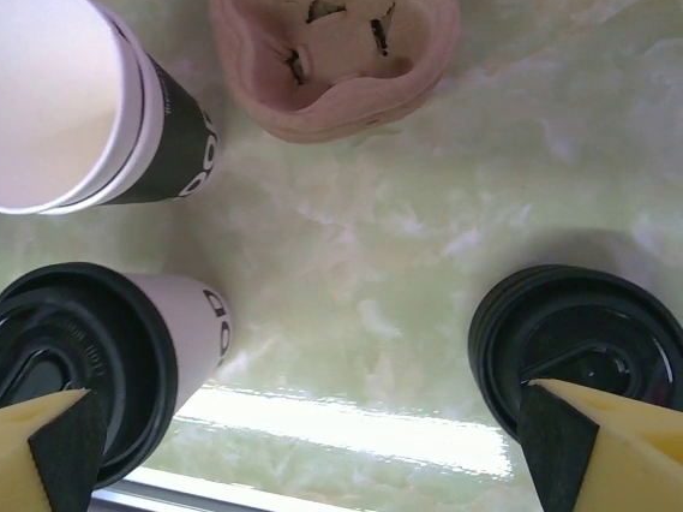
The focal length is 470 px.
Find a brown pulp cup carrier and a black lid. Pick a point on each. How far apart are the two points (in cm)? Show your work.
Brown pulp cup carrier: pixel (337, 25), depth ≈ 24.9 cm
Black lid: pixel (71, 326), depth ≈ 17.0 cm
Difference across the image ≈ 17.7 cm
Depth difference = 24.9 − 17.0 = 7.9 cm
Distance = √(difference across the image² + depth difference²) = √(17.7² + 7.9²) = 19.4 cm
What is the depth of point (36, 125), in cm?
22.2
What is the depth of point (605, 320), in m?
0.197
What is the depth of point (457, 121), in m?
0.260
